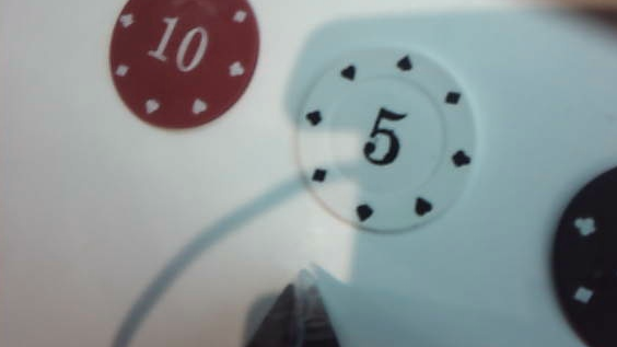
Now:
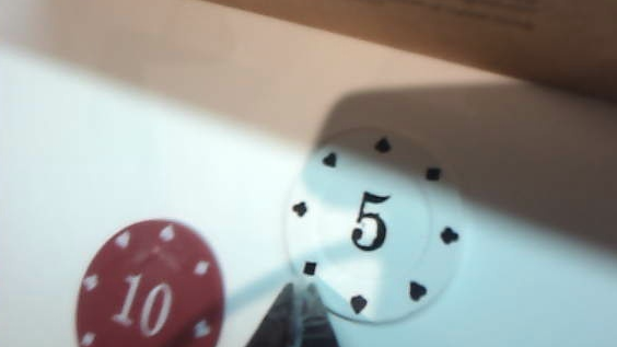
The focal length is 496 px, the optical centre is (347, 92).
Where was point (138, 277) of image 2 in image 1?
[175, 19]
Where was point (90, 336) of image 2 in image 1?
[124, 68]
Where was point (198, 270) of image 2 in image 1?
[236, 18]
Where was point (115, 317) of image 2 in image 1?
[150, 53]
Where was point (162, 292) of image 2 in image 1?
[199, 35]
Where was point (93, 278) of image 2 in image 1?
[129, 17]
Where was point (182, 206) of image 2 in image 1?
out of view
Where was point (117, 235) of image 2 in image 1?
out of view
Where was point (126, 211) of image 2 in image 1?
out of view
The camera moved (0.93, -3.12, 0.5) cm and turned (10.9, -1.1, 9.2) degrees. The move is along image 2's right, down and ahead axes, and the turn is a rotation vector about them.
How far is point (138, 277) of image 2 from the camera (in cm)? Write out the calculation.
In image 1: (175, 19)
Lens distortion: small
Without the rotation = (175, 19) rotated by (-10.9, 1.1, -9.2) degrees = (185, 141)
Disparity in y = 141 - 277 = -136 px
Pixels from centre = 141 - 92 = 49 px
Depth = (focal length · move down - pixels from centre · move ahead) / disparity = (496 · (-3.12) - 49 · 0.5) / (-136) = (-1547.52 - 24.5) / (-136) = -1572.02 / (-136) = 11.6 cm
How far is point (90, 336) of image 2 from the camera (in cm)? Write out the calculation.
In image 1: (124, 68)
Lens distortion: small
Without the rotation = (124, 68) rotated by (-10.9, 1.1, -9.2) degrees = (139, 198)
Disparity in y = 198 - 336 = -138 px
Pixels from centre = 198 - 92 = 106 px
Depth = (focal length · move down - pixels from centre · move ahead) / disparity = (496 · (-3.12) - 106 · 0.5) / (-138) = (-1547.52 - 53) / (-138) = -1600.52 / (-138) = 11.6 cm
